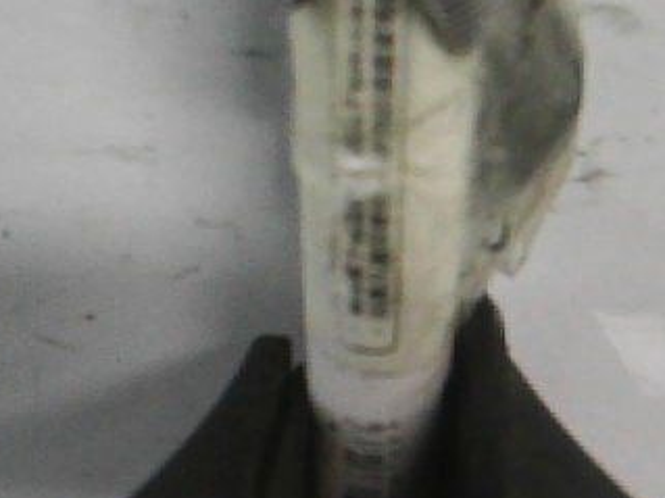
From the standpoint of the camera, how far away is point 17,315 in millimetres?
128

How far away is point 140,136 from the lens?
115 mm

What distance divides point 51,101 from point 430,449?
5.6cm

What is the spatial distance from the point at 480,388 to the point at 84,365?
5.3 cm

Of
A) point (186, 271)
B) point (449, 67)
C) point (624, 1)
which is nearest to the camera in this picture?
point (449, 67)

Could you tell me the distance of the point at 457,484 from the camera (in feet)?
0.34

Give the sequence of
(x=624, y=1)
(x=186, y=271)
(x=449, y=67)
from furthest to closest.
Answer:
(x=186, y=271) → (x=624, y=1) → (x=449, y=67)

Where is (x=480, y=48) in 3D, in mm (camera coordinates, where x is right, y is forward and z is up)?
(12, 84, 17)

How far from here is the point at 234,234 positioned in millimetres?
119

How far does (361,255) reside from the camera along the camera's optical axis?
0.298 ft

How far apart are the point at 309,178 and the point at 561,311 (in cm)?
4.5

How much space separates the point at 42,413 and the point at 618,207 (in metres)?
0.08

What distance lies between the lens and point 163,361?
0.13 meters

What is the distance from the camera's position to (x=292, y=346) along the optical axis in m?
0.12

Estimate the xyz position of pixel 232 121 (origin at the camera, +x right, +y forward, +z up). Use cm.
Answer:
(-1.1, 11.3, 1.4)

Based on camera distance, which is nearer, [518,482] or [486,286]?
[518,482]

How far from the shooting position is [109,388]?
13.2 centimetres

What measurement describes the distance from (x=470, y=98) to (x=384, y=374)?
0.094 ft

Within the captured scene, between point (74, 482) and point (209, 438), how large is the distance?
49 millimetres

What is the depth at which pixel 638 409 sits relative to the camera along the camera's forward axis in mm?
126

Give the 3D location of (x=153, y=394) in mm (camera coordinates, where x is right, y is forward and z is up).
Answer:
(-22, 131, -18)

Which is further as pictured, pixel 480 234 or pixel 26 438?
pixel 26 438
